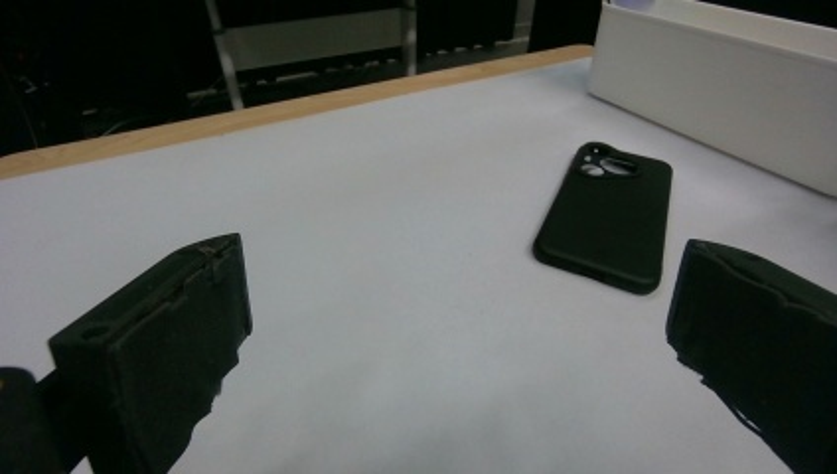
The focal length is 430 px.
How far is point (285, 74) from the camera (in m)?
2.001
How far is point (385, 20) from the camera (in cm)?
170.1
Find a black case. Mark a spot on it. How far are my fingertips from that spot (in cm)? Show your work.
Where the fingertips would meet: at (457, 262), depth ≈ 11.2 cm
Black case: at (605, 210), depth ≈ 30.1 cm
Ahead = object depth - fingertip depth = 30.1 - 11.2 = 18.9 cm
Right of the fingertips ≈ 12.2 cm
Down from the fingertips ≈ -2.5 cm
Distance = √(ahead² + right² + down²) = √(18.9² + 12.2² + (-2.5)²) = 22.6 cm
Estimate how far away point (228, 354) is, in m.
0.082
